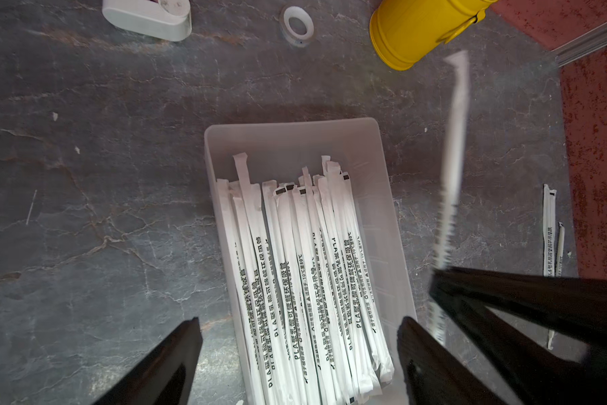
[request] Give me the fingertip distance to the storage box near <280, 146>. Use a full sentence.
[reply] The distance from the fingertips to the storage box near <280, 146> is 19.0 centimetres.
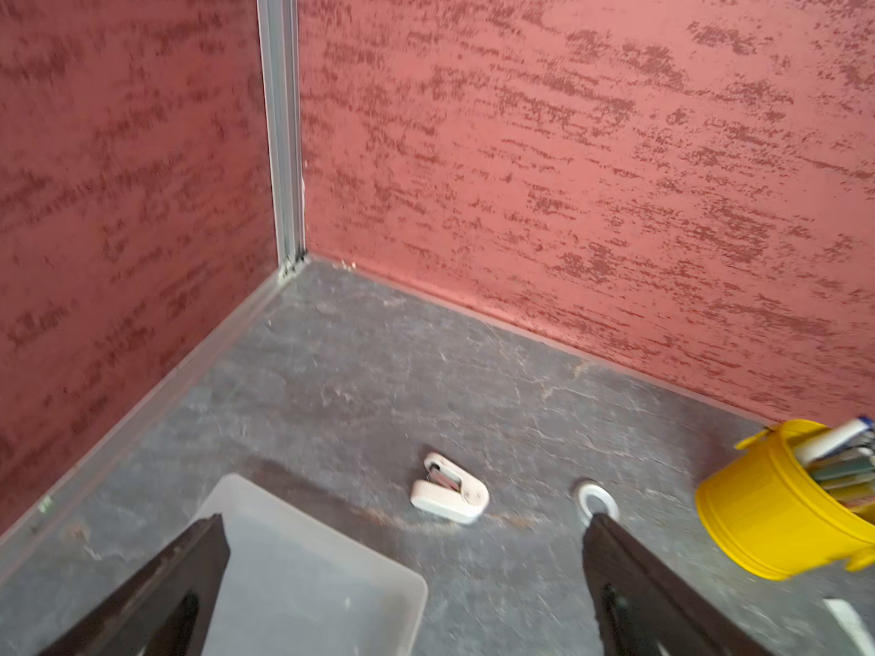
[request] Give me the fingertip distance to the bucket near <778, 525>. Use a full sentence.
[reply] The distance from the fingertips to the bucket near <778, 525> is 42.2 centimetres.
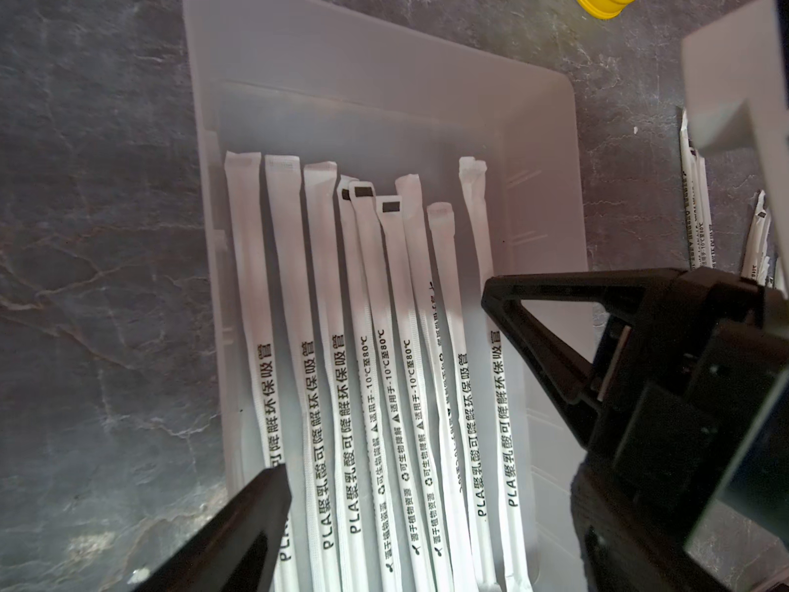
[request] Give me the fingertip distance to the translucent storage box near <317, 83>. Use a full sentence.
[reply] The distance from the fingertips to the translucent storage box near <317, 83> is 17.2 centimetres.
